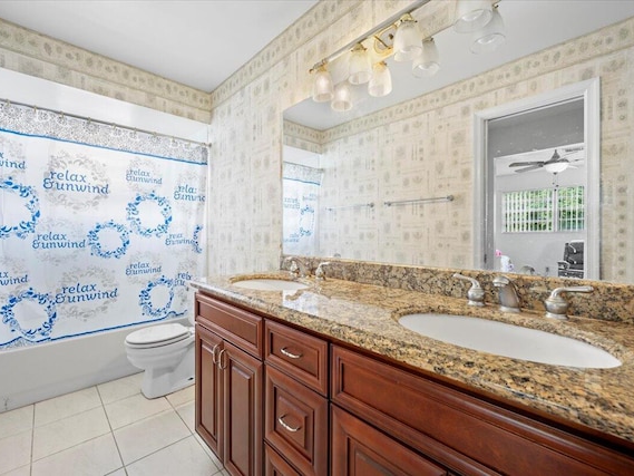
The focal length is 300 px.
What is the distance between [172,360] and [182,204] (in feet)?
4.42

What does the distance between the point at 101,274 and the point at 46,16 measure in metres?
1.72

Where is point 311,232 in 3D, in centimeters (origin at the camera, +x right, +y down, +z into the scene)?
(-4, -3, 184)

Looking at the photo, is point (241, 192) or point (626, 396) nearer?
point (626, 396)

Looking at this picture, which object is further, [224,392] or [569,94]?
[224,392]

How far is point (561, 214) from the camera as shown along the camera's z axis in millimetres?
968

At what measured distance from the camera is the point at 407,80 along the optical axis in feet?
4.46

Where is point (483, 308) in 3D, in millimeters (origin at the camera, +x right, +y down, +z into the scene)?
(541, 230, 997)

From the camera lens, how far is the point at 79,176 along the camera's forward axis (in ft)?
7.00

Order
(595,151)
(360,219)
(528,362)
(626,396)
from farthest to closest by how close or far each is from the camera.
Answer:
(360,219) > (595,151) > (528,362) > (626,396)

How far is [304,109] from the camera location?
1.86 meters

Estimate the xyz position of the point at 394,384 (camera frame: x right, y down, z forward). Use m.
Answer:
(0.18, 0.33, 0.68)

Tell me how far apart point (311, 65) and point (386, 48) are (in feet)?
1.78

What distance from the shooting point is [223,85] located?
2.59m

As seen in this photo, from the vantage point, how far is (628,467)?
417 millimetres

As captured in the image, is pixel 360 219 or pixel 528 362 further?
pixel 360 219

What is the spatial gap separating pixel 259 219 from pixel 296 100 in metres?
0.86

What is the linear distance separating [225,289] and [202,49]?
1853 mm

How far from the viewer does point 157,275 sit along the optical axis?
2522mm

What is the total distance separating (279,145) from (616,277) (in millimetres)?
1755

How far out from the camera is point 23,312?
1916 mm

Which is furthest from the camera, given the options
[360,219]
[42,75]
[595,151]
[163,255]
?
[163,255]

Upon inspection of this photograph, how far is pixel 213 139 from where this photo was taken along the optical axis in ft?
9.08
